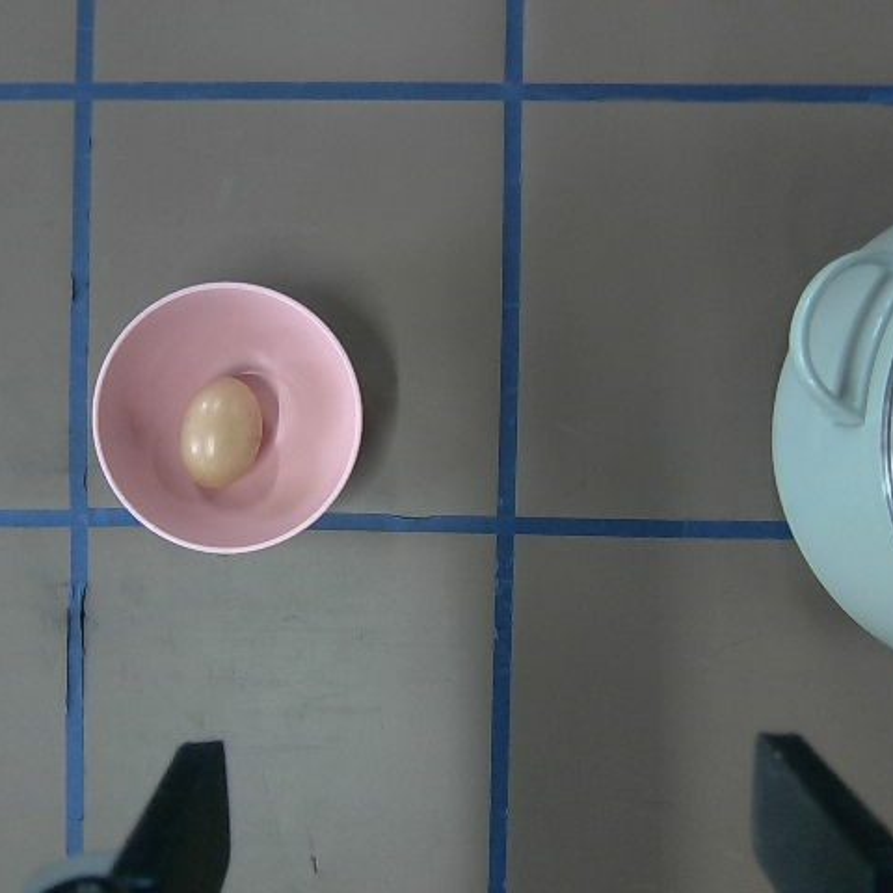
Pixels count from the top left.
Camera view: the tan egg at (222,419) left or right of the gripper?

Left, as far as I can tell.

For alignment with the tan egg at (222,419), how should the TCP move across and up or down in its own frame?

You'd move 11.3 centimetres to the left and 4.3 centimetres up.

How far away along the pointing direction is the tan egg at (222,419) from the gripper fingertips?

Roughly 29.2 centimetres.

